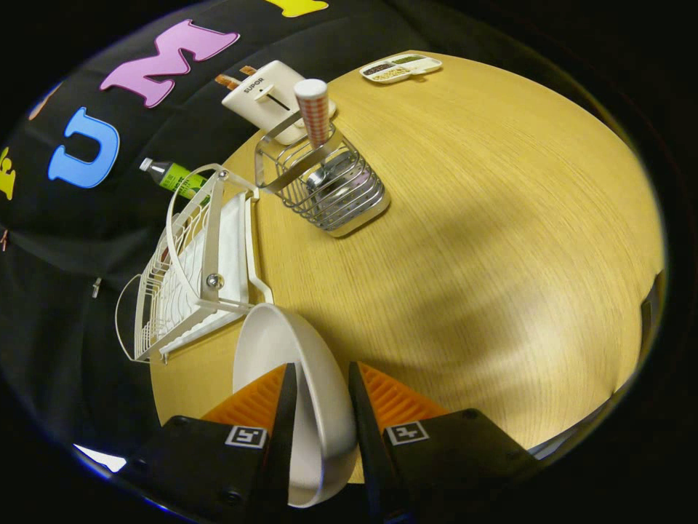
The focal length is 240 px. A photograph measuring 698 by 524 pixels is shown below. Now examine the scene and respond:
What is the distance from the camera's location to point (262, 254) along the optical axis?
28.8 cm

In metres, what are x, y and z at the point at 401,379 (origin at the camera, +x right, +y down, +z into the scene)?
(0.041, 0.096, 0.151)

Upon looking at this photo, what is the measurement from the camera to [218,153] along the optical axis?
0.569 meters

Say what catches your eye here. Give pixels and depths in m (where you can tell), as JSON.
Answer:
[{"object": "spoon", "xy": [315, 116], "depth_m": 0.094}, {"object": "basket", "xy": [323, 189]}, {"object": "rack", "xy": [192, 269], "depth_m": 0.372}, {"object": "plate", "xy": [279, 349]}, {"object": "table", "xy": [504, 218], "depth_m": 0.153}]

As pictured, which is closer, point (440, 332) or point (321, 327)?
point (440, 332)

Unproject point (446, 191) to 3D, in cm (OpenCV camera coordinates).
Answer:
(8.6, -7.1, 18.8)

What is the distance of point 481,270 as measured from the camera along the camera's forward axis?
152mm

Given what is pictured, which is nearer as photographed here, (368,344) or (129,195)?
(368,344)

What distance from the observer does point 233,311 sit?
0.193 m

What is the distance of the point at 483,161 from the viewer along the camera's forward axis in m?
0.174

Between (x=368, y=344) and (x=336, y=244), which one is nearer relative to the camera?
(x=368, y=344)

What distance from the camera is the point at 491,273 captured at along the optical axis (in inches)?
5.81

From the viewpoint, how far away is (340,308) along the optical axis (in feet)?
0.665

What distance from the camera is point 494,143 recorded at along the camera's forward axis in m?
0.173

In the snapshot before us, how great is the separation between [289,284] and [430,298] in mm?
147

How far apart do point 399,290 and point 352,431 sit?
0.124 m

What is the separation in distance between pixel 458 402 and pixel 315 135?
8.32 inches
